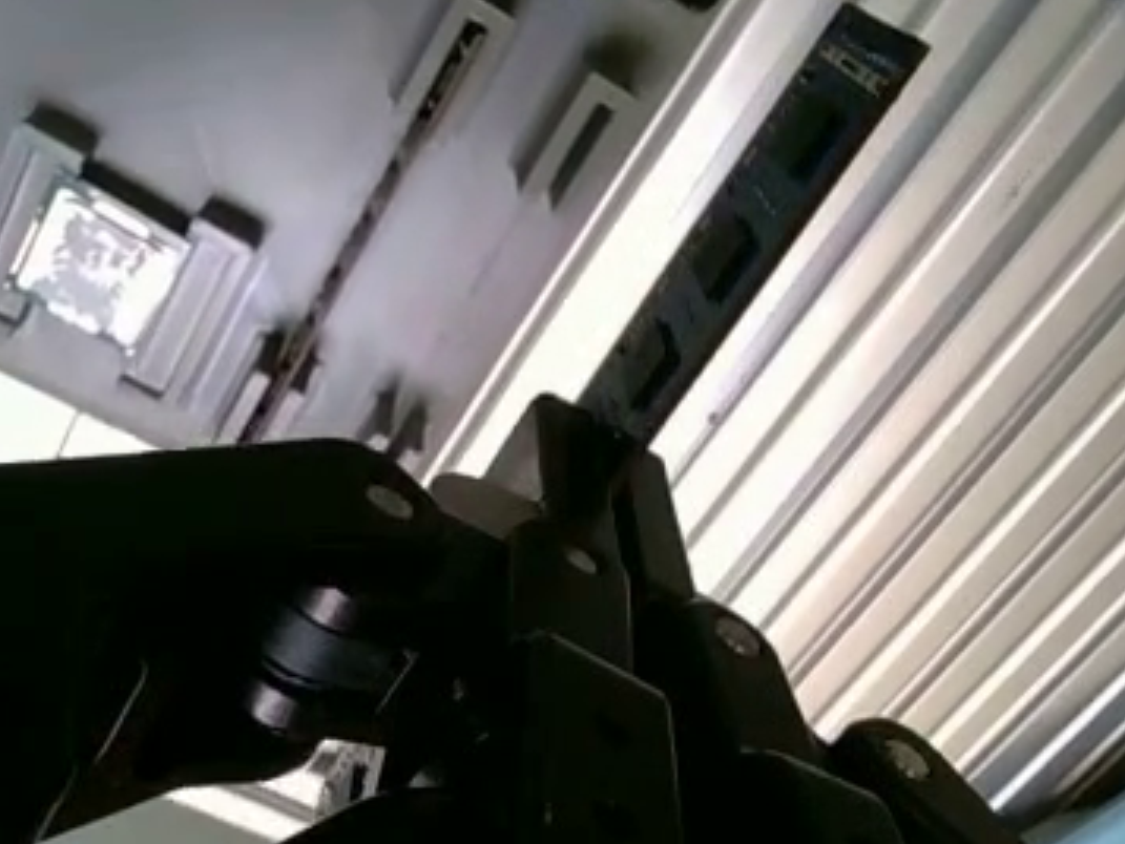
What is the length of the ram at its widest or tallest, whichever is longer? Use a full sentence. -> The overall length of the ram works out to 0.054m.
